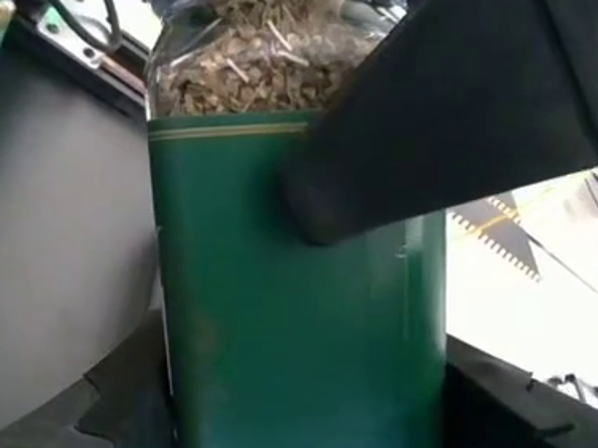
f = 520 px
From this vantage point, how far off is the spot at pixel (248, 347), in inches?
2.9in
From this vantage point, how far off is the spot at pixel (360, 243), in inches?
2.9in
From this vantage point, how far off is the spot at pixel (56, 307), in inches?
11.2in
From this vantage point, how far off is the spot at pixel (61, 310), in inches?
11.3in
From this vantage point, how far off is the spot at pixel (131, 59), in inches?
16.2in
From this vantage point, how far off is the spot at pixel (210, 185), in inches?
2.8in
